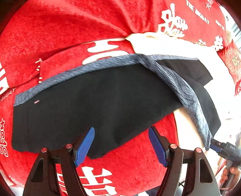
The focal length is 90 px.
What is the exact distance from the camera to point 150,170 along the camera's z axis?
169mm

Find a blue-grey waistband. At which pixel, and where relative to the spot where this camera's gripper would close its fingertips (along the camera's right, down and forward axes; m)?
(93, 66), offset (-0.072, -0.127, 0.093)

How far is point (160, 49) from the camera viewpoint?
0.974 feet

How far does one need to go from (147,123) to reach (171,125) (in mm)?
71

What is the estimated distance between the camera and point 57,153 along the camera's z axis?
61 millimetres

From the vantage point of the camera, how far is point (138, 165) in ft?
0.560

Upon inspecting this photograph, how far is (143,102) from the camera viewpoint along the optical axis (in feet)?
0.671

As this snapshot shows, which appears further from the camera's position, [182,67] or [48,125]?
[182,67]

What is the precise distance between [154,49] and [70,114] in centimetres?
34.6

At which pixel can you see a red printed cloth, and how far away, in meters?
(75, 30), 0.198 meters

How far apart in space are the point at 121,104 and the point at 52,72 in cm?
25.9

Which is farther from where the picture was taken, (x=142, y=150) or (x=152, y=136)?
(x=142, y=150)

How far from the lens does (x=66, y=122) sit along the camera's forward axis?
0.604 ft

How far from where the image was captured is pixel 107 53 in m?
0.266

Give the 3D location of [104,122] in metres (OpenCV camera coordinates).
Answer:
(-0.033, 0.043, 0.188)

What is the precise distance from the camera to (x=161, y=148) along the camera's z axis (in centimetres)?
7.2

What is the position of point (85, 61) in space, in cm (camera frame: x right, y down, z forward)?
(-10.8, -12.5, 25.2)

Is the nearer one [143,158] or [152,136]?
[152,136]

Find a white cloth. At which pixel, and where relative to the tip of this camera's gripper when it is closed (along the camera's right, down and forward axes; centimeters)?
[173, 46], offset (24.2, -28.6, 18.9)

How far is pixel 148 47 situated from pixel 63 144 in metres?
0.400
